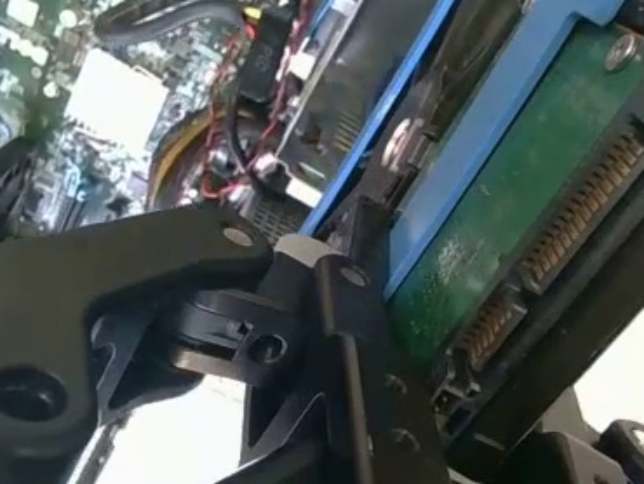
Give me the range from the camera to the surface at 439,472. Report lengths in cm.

7.5 centimeters.

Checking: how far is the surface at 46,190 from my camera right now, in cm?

42.9 centimeters.

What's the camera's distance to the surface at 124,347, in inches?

3.6 inches.

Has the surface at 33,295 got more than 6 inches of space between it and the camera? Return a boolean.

False

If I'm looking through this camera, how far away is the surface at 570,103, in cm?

9.8 centimeters.

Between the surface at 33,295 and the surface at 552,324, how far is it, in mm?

66 millimeters.

